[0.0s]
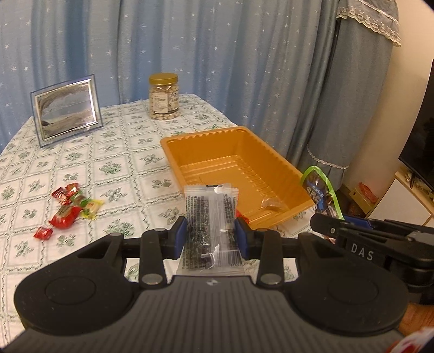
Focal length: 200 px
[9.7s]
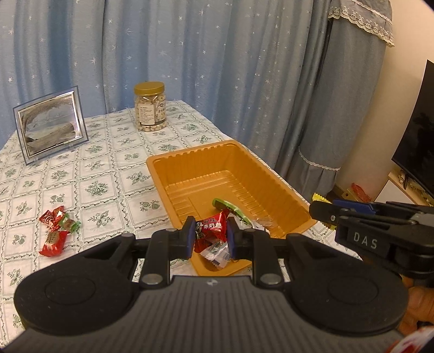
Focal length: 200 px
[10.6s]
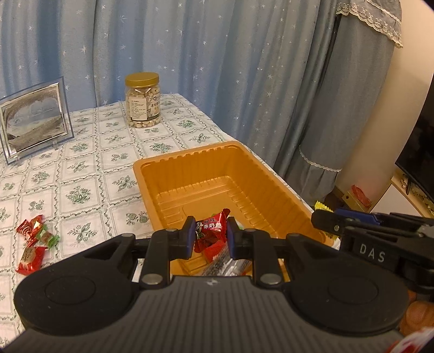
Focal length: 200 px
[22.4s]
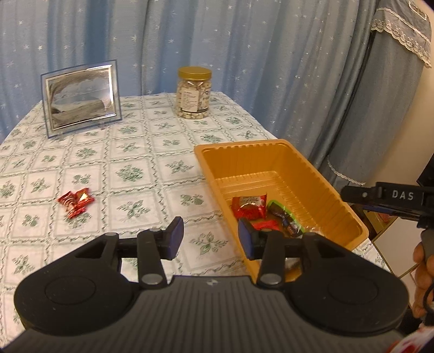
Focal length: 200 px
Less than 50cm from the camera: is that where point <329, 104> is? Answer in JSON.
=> {"result": false}
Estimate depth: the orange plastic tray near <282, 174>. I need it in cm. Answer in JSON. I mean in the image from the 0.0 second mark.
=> {"result_cm": 37.8}
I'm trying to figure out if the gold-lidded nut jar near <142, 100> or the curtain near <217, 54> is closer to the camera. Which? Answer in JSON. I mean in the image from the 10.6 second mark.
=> {"result": "gold-lidded nut jar"}
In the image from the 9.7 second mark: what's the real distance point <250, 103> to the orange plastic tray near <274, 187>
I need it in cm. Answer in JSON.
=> {"result_cm": 91.9}
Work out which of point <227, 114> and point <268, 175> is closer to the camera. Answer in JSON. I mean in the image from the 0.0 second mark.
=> {"result": "point <268, 175>"}
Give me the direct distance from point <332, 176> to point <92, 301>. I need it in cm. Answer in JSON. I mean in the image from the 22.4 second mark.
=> {"result_cm": 143.4}
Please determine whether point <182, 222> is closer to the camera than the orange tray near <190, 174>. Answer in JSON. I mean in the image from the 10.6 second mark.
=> {"result": true}
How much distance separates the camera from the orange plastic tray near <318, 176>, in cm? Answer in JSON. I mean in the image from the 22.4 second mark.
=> {"result_cm": 33.5}
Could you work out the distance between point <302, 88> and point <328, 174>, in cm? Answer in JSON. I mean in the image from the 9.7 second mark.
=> {"result_cm": 62.6}
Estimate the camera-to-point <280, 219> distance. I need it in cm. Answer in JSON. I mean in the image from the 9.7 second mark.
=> {"result_cm": 35.5}
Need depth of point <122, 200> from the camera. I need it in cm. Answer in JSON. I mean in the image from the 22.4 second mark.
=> {"result_cm": 31.8}
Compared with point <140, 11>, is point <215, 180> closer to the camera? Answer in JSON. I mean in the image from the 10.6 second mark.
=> {"result": true}
